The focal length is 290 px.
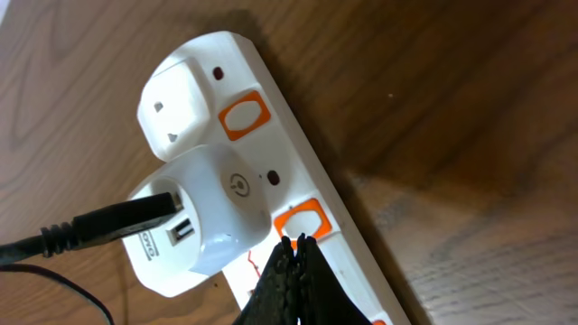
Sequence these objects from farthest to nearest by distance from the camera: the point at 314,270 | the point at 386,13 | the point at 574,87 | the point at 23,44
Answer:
the point at 23,44 → the point at 386,13 → the point at 574,87 → the point at 314,270

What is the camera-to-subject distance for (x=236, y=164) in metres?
0.111

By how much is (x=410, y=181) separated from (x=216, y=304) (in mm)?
143

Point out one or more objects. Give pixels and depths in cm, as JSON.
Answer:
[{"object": "orange switch", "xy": [306, 219], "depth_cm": 12.2}, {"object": "bare outlet", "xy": [181, 104], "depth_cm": 14.0}, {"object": "white adapter", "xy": [203, 212], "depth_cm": 9.9}]

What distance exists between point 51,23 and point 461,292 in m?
0.353

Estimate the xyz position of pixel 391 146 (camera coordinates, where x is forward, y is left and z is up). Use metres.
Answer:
(0.124, -0.045, 0.006)

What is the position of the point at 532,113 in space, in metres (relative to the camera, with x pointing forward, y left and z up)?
(0.100, -0.085, 0.016)

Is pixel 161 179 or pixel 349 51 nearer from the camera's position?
pixel 161 179

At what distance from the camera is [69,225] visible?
8.2 cm

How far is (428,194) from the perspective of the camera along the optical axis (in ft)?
0.390

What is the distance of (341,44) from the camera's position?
130mm

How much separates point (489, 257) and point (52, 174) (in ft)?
1.144

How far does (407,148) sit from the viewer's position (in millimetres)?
121

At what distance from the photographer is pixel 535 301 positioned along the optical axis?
105 mm

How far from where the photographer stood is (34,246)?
76mm

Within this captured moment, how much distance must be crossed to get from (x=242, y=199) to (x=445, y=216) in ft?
0.265

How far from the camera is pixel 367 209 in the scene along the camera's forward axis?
0.132 m

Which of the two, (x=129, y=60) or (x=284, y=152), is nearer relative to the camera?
(x=284, y=152)
